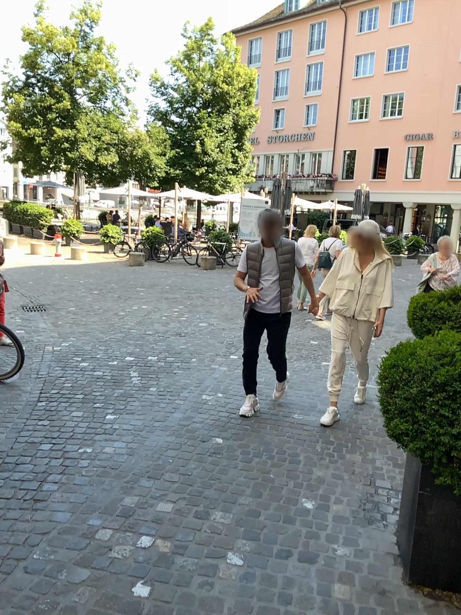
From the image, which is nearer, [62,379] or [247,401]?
[247,401]

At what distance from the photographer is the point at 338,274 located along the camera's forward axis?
4.32m

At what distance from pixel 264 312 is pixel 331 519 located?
183 centimetres

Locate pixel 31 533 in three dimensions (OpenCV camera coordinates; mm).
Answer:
(-1018, 1156, 2602)

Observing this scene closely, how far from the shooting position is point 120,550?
2486 mm

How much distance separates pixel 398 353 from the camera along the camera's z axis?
8.09ft

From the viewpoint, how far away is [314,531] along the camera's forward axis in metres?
2.73

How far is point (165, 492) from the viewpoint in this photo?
9.99 ft

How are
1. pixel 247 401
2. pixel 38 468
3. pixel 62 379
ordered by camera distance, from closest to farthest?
1. pixel 38 468
2. pixel 247 401
3. pixel 62 379

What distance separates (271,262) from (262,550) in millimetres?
2290

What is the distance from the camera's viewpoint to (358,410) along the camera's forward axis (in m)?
4.55

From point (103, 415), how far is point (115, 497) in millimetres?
1301

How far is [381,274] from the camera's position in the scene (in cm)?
423

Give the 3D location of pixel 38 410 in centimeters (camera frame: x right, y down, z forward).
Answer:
(-159, 87, 422)

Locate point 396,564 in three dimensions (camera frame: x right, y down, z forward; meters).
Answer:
(0.79, 1.24, 2.45)

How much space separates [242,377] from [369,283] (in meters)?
1.34

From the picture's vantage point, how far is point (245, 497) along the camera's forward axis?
9.98 ft

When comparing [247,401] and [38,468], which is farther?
[247,401]

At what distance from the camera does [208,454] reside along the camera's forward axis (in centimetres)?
361

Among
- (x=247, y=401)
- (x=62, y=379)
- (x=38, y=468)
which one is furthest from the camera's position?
(x=62, y=379)

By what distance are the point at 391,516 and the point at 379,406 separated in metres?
0.84

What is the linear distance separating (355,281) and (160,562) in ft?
8.85
